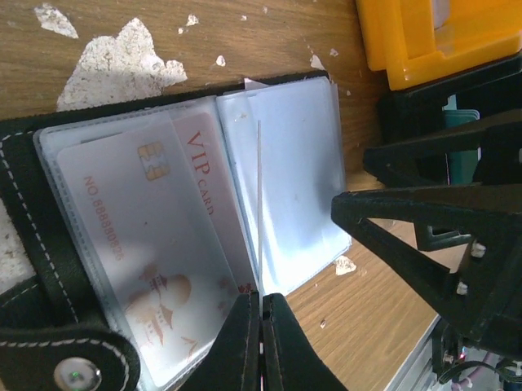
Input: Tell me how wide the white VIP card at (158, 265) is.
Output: 44 mm
